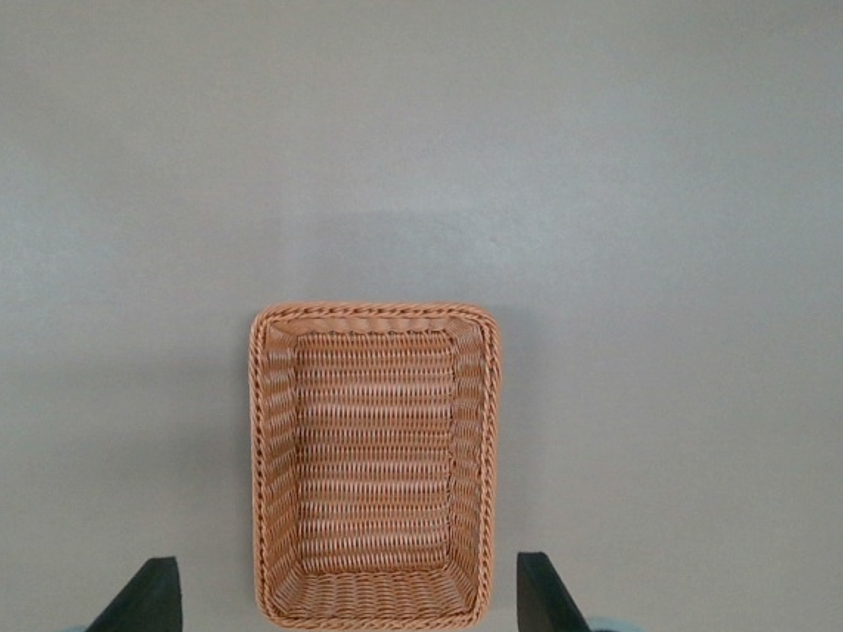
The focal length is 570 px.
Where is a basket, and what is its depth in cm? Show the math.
Position in the image: (375, 397)
Endpoints: (374, 304), (374, 628)
Size in pixels = 628 - 304 = 324 px
Actual size ≈ 32.1 cm
Distance from the camera = focal length * actual size / size in pixels = 570 * 32.1 / 324 = 56.5 cm
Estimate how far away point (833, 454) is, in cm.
62.6
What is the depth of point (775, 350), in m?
0.613
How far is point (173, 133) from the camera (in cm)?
58.6
